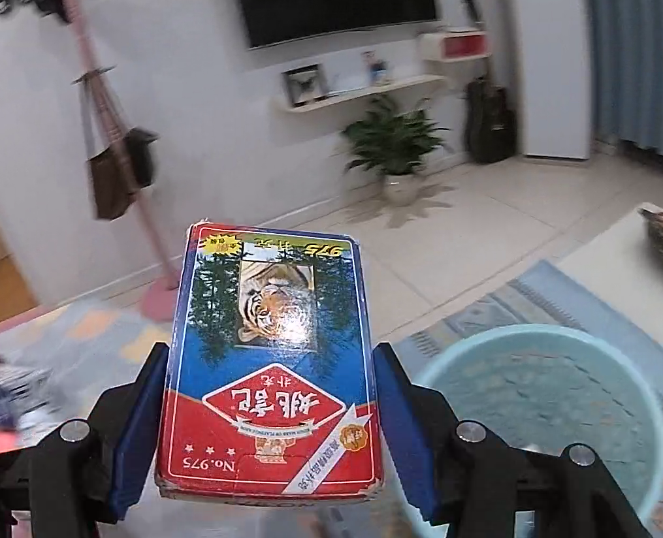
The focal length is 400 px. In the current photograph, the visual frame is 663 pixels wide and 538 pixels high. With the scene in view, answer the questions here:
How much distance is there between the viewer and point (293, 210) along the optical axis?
6.540ft

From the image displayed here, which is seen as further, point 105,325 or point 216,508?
point 105,325

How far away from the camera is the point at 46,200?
4.639 ft

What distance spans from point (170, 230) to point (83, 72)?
0.83 meters

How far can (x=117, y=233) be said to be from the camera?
1636mm

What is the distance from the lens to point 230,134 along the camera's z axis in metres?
1.68

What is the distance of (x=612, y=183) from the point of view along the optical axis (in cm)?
189.5

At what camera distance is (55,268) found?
1564 millimetres

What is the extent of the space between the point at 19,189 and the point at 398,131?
69.06 inches

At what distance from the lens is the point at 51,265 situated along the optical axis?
154.9 centimetres

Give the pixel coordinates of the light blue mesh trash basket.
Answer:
(545, 407)

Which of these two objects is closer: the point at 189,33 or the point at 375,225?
the point at 189,33

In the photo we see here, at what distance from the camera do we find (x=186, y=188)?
66.95 inches

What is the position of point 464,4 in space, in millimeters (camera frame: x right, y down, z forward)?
(832, -1512, 1891)

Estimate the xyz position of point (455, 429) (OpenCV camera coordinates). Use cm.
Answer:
(2.8, 3.6, 8.2)

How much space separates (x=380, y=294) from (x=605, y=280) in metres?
0.85

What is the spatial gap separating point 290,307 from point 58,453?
0.08m

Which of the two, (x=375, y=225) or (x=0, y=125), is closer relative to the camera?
(x=0, y=125)
